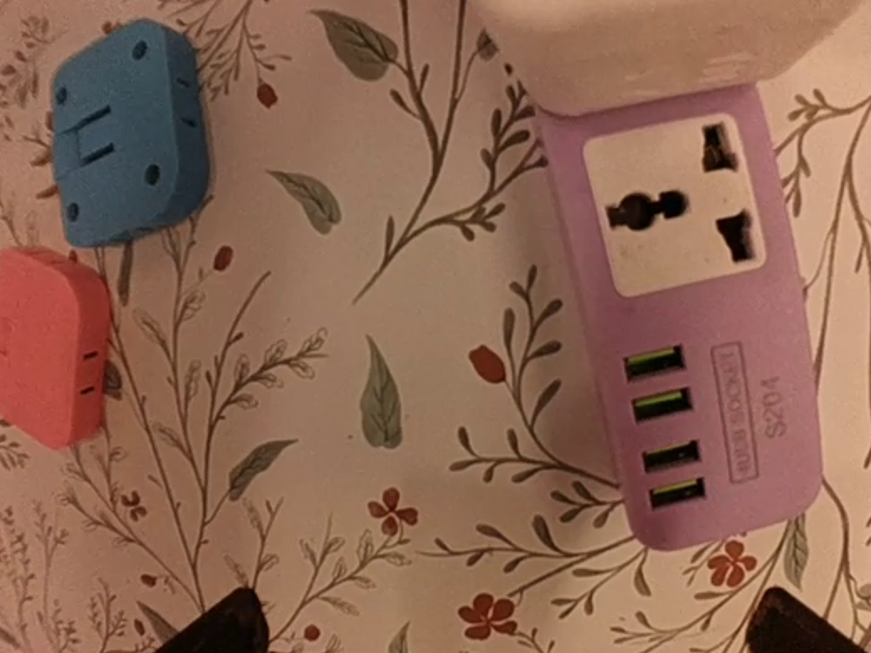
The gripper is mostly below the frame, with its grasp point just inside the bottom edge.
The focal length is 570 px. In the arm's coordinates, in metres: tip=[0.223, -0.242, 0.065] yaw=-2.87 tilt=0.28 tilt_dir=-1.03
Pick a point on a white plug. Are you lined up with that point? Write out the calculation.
White plug: at (603, 24)
Spot straight below the gripper: (526, 484)
Error right in the picture: about 0.012 m
Error up in the picture: about 0.093 m
Picture right, in the arm's axes = (cos(yaw), sin(yaw)) = (cos(-2.87), sin(-2.87)) = (-0.963, -0.268)
Picture up, in the arm's axes = (-sin(yaw), cos(yaw)) = (0.268, -0.963)
Move = error right * picture right + error up * picture up = 0.012 * (-0.963, -0.268) + 0.093 * (0.268, -0.963) = (0.013, -0.093) m
Goal = tip + move = (0.223, -0.242) + (0.013, -0.093) = (0.236, -0.335) m
Distance to move = sqrt(0.013^2 + (-0.093)^2) = 0.094 m
Lined up (within 0.02 m)? 0.094 >= 0.02, so no
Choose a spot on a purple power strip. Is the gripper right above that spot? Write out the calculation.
Purple power strip: at (715, 469)
Spot straight below the gripper: (526, 484)
Error right in the picture: about 0.043 m
Error up in the picture: about 0.018 m
Picture right, in the arm's axes = (cos(yaw), sin(yaw)) = (cos(-2.87), sin(-2.87)) = (-0.963, -0.268)
Picture up, in the arm's axes = (-sin(yaw), cos(yaw)) = (0.268, -0.963)
Move = error right * picture right + error up * picture up = 0.043 * (-0.963, -0.268) + 0.018 * (0.268, -0.963) = (-0.037, -0.029) m
Goal = tip + move = (0.223, -0.242) + (-0.037, -0.029) = (0.186, -0.271) m
Distance to move = sqrt((-0.037)^2 + (-0.029)^2) = 0.047 m
Lined up (within 0.02 m)? 0.047 >= 0.02, so no
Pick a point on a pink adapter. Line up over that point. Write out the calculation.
Pink adapter: at (51, 301)
Spot straight below the gripper: (526, 484)
Error right in the picture: about -0.153 m
Error up in the picture: about 0.054 m
Picture right, in the arm's axes = (cos(yaw), sin(yaw)) = (cos(-2.87), sin(-2.87)) = (-0.963, -0.268)
Picture up, in the arm's axes = (-sin(yaw), cos(yaw)) = (0.268, -0.963)
Move = error right * picture right + error up * picture up = -0.153 * (-0.963, -0.268) + 0.054 * (0.268, -0.963) = (0.162, -0.011) m
Goal = tip + move = (0.223, -0.242) + (0.162, -0.011) = (0.385, -0.253) m
Distance to move = sqrt(0.162^2 + (-0.011)^2) = 0.162 m
Lined up already (within 0.02 m)? 0.162 >= 0.02, so no
